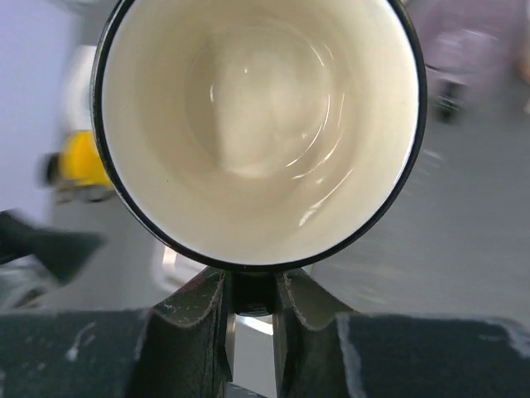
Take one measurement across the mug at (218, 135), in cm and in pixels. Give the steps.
Physical span ≈ 9.5 cm
Endpoints: (95, 135), (421, 135)
Span in the image = 421 - 95 = 326 px
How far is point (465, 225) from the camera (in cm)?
32.6
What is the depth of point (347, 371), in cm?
3.0
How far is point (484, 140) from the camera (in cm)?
32.7
